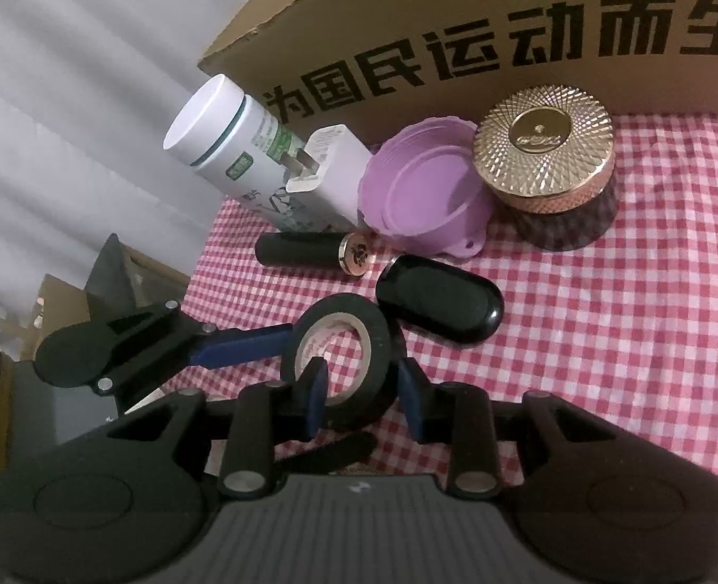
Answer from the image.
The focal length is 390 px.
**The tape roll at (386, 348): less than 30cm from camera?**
Yes

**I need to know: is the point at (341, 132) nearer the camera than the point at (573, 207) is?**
No

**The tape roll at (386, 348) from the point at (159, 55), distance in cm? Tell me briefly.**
Approximately 122.8cm.

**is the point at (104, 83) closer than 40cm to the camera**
No

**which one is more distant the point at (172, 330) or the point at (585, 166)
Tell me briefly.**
The point at (172, 330), by depth.

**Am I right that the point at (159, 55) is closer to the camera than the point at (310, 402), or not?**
No

